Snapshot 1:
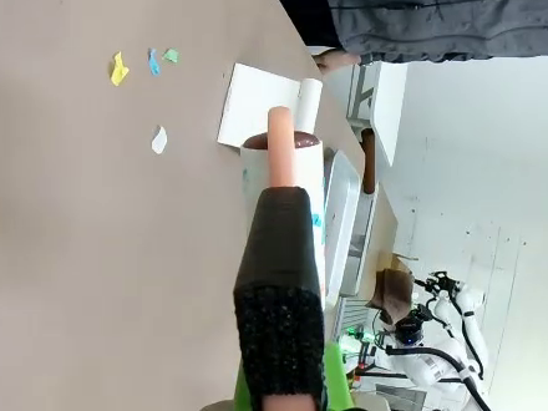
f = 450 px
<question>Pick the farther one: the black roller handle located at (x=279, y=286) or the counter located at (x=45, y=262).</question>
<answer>counter</answer>
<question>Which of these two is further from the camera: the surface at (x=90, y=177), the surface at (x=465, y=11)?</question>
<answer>surface at (x=465, y=11)</answer>
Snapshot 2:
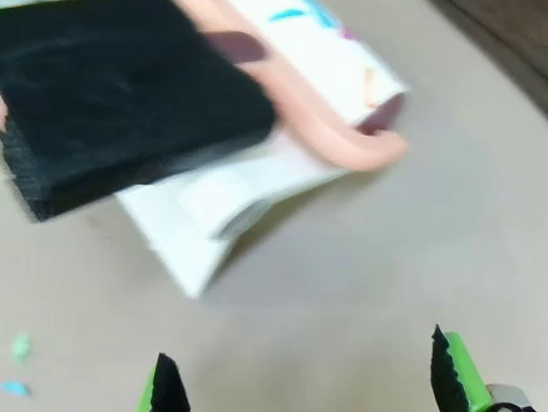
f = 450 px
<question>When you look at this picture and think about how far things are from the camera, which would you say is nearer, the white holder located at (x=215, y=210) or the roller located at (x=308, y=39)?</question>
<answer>white holder</answer>
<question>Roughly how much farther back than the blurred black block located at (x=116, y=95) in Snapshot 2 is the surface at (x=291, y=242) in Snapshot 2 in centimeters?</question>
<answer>11.4</answer>
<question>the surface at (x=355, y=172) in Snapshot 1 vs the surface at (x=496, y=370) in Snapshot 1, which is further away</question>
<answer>surface at (x=496, y=370) in Snapshot 1</answer>
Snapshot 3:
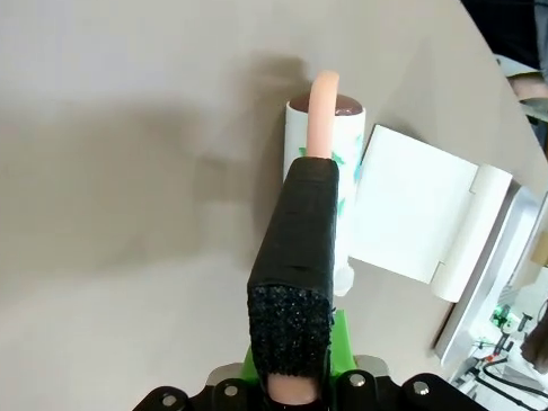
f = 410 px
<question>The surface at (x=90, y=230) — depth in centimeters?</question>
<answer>17.7</answer>
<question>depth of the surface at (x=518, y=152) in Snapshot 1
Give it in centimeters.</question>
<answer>368.0</answer>
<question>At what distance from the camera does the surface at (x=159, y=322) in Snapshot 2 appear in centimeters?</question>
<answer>24.4</answer>
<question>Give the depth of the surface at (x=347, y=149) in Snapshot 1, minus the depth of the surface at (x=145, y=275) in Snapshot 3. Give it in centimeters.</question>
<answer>90.8</answer>
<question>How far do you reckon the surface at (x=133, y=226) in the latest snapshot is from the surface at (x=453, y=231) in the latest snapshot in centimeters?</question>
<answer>22.9</answer>
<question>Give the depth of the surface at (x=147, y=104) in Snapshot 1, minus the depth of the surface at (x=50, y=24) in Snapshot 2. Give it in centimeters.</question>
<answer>27.1</answer>
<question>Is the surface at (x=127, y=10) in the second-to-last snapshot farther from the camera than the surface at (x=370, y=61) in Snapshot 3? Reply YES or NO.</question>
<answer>NO</answer>
